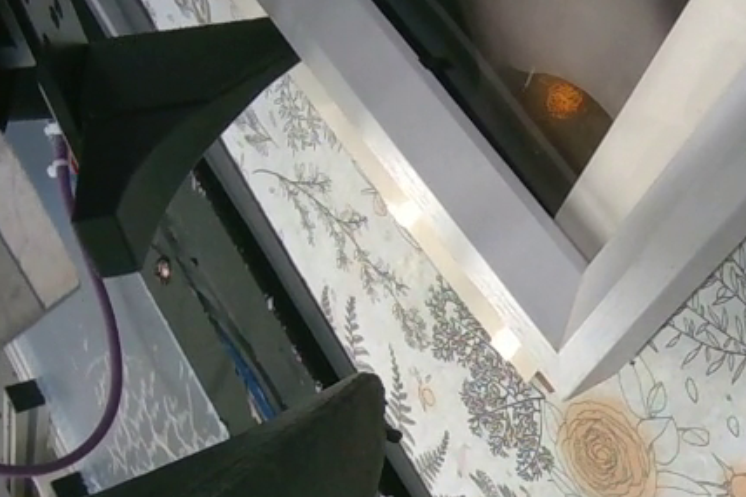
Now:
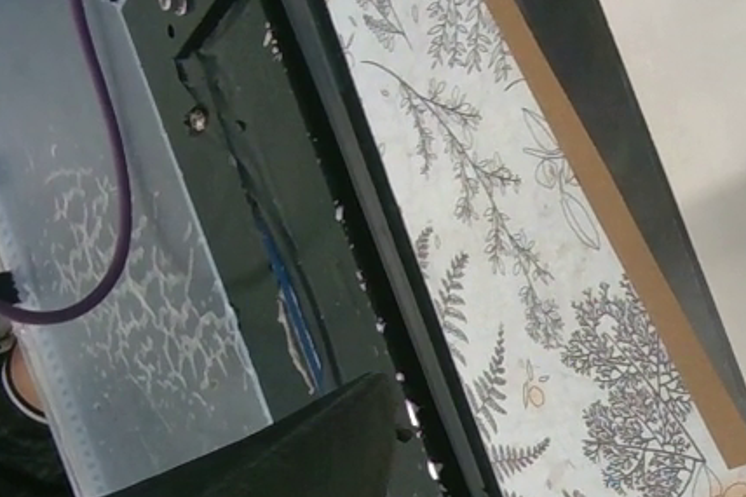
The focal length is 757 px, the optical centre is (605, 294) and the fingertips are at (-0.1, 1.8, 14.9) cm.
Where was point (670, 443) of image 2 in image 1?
[519, 393]
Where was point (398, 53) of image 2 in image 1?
[271, 154]
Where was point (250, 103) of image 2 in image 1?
[196, 241]
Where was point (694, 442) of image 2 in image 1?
[531, 383]
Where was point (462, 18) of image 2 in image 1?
[300, 109]
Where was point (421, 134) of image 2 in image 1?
[301, 212]
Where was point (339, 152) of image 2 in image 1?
[262, 253]
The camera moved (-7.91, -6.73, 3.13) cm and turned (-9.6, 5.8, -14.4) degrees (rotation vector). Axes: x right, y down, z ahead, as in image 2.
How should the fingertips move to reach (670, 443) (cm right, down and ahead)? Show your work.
In image 1: (519, 393)
Lens distortion: small
With the camera's turn undone = (519, 393) rotated by (9.6, -5.8, 14.4) degrees = (435, 233)
Disparity in x = 435 - 670 = -235 px
Pixels from centre = 435 - 605 = -170 px
Depth = (focal length * move right - pixels from centre * move ahead) / disparity = (757 * (-7.91) - (-170) * 3.13) / (-235) = (-5987.87 - (-532.1)) / (-235) = -5455.77 / (-235) = 23.2 cm
Right of the camera = (x - centre x) * depth / focal length = (670 - 605) * 23.2 / 757 = 2.0 cm
Down from the camera = (y - centre y) * depth / focal length = (443 - 294) * 23.2 / 757 = 4.6 cm
From the fingertips = (right, down, depth) - fingertips = (2.0, 4.6, 23.2) - (-0.1, 1.8, 14.9) = (2.1, 2.8, 8.3) cm
Would the fingertips close on that exact spot? no
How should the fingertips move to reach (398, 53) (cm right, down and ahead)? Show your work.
In image 1: (271, 154)
Lens distortion: small
With the camera's turn undone = (271, 154) rotated by (9.6, -5.8, 14.4) degrees = (221, -92)
Disparity in x = 221 - 398 = -177 px
Pixels from centre = 221 - 605 = -384 px
Depth = (focal length * move right - pixels from centre * move ahead) / disparity = (757 * (-7.91) - (-384) * 3.13) / (-177) = (-5987.87 - (-1201.92)) / (-177) = -4785.95 / (-177) = 27.0 cm
Right of the camera = (x - centre x) * depth / focal length = (398 - 605) * 27.0 / 757 = -7.4 cm
Down from the camera = (y - centre y) * depth / focal length = (53 - 294) * 27.0 / 757 = -8.6 cm
From the fingertips = (right, down, depth) - fingertips = (-7.4, -8.6, 27.0) - (-0.1, 1.8, 14.9) = (-7.3, -10.4, 12.1) cm
Would the fingertips close on that exact spot? no
